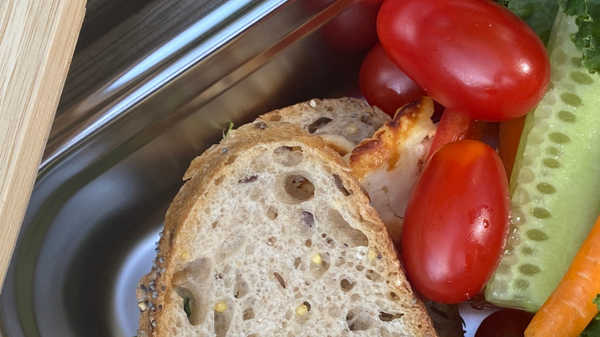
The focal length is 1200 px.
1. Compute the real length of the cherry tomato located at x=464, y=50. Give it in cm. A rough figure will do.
4 centimetres end to end.
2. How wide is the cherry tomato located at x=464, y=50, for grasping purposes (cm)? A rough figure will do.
Something like 2 centimetres.
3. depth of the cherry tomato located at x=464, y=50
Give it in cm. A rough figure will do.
25 centimetres, roughly.
